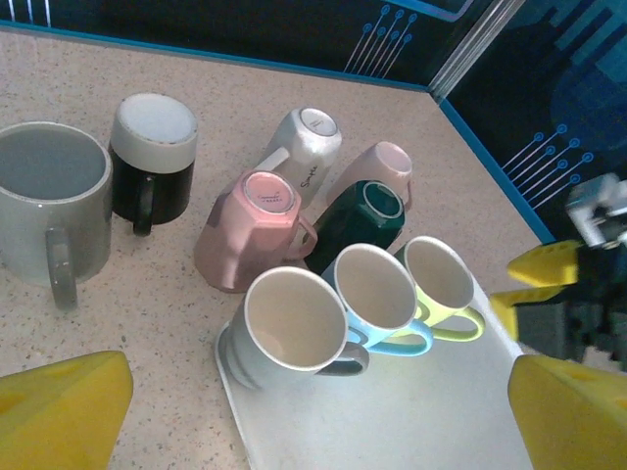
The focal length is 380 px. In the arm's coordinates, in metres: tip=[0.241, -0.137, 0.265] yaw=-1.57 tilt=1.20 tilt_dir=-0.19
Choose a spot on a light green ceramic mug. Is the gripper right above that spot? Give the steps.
Light green ceramic mug: at (443, 279)
Spot straight below the gripper: below the image
Error right in the image ~ 0.221 m
Error up in the image ~ 0.185 m
Image right, in the arm's axes = (cos(yaw), sin(yaw)) = (cos(-1.57), sin(-1.57)) = (0.001, -1.000)
Image up, in the arm's axes = (-sin(yaw), cos(yaw)) = (1.000, 0.001)
Move = error right * image right + error up * image up = 0.221 * (0.001, -1.000) + 0.185 * (1.000, 0.001) = (0.185, -0.221) m
Goal = tip + move = (0.241, -0.137) + (0.185, -0.221) = (0.426, -0.358) m
Length of the move = sqrt(0.185**2 + (-0.221)**2) = 0.288 m
Lined up (within 0.02 m)? 0.288 >= 0.02, so no
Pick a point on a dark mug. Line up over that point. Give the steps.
Dark mug: at (155, 127)
Spot straight below the gripper: below the image
Error right in the image ~ -0.085 m
Error up in the image ~ 0.242 m
Image right, in the arm's axes = (cos(yaw), sin(yaw)) = (cos(-1.57), sin(-1.57)) = (0.001, -1.000)
Image up, in the arm's axes = (-sin(yaw), cos(yaw)) = (1.000, 0.001)
Move = error right * image right + error up * image up = -0.085 * (0.001, -1.000) + 0.242 * (1.000, 0.001) = (0.242, 0.085) m
Goal = tip + move = (0.241, -0.137) + (0.242, 0.085) = (0.483, -0.052) m
Length of the move = sqrt(0.242**2 + 0.085**2) = 0.256 m
Lined up to begin with (within 0.02 m)? 0.256 >= 0.02, so no
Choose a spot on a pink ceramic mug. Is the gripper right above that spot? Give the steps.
Pink ceramic mug: at (249, 232)
Spot straight below the gripper: below the image
Error right in the image ~ 0.011 m
Error up in the image ~ 0.168 m
Image right, in the arm's axes = (cos(yaw), sin(yaw)) = (cos(-1.57), sin(-1.57)) = (0.001, -1.000)
Image up, in the arm's axes = (-sin(yaw), cos(yaw)) = (1.000, 0.001)
Move = error right * image right + error up * image up = 0.011 * (0.001, -1.000) + 0.168 * (1.000, 0.001) = (0.168, -0.011) m
Goal = tip + move = (0.241, -0.137) + (0.168, -0.011) = (0.409, -0.148) m
Length of the move = sqrt(0.168**2 + (-0.011)**2) = 0.168 m
Lined up (within 0.02 m)? 0.168 >= 0.02, so no
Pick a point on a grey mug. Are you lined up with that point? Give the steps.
Grey mug: at (55, 168)
Spot straight below the gripper: below the image
Error right in the image ~ -0.129 m
Error up in the image ~ 0.160 m
Image right, in the arm's axes = (cos(yaw), sin(yaw)) = (cos(-1.57), sin(-1.57)) = (0.001, -1.000)
Image up, in the arm's axes = (-sin(yaw), cos(yaw)) = (1.000, 0.001)
Move = error right * image right + error up * image up = -0.129 * (0.001, -1.000) + 0.160 * (1.000, 0.001) = (0.160, 0.129) m
Goal = tip + move = (0.241, -0.137) + (0.160, 0.129) = (0.401, -0.008) m
Length of the move = sqrt(0.160**2 + 0.129**2) = 0.206 m
Lined up (within 0.02 m)? 0.206 >= 0.02, so no
